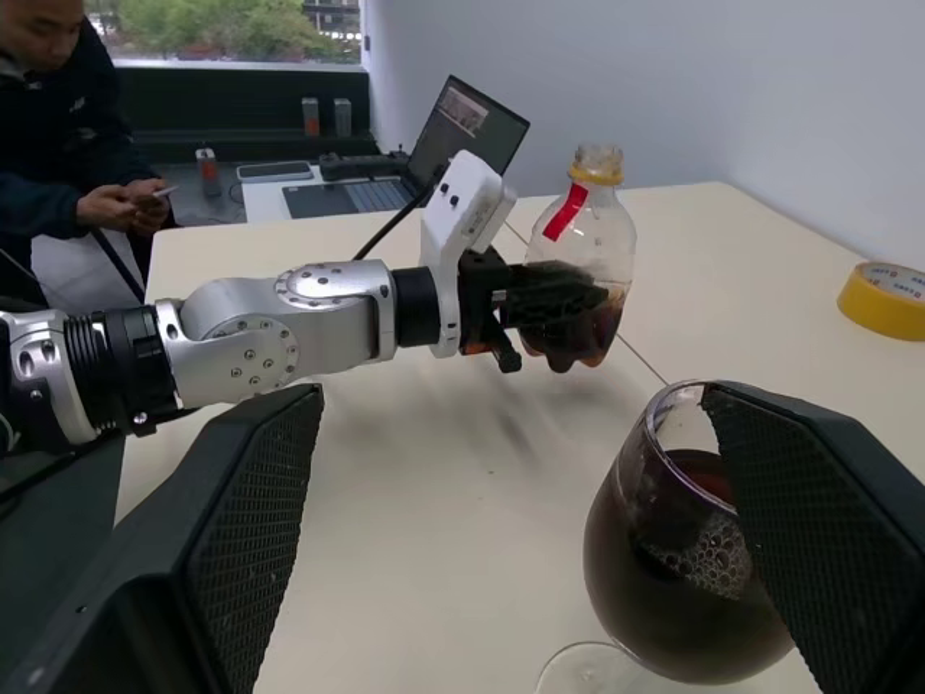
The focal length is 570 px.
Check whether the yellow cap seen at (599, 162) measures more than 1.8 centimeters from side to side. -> yes
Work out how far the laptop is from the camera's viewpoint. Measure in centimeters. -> 93.2 centimeters
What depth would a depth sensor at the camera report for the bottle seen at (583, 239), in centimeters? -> 34.3 centimeters
